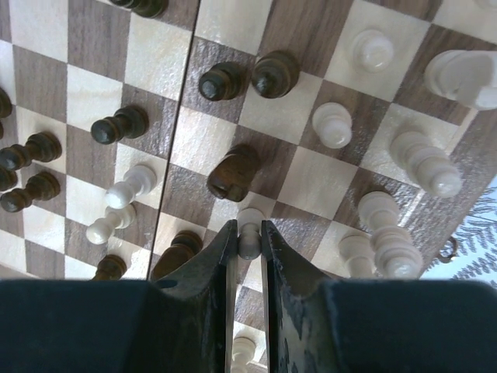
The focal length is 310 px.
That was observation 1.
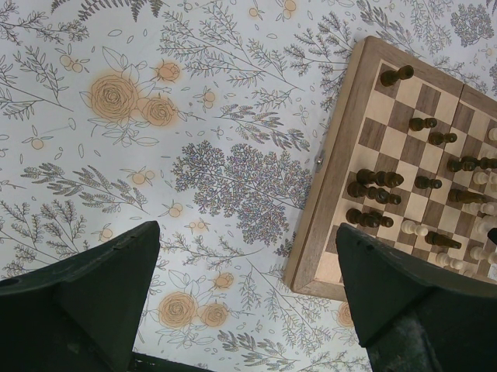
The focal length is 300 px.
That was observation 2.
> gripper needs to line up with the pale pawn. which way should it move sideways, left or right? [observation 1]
Left.
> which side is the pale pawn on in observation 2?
Right.
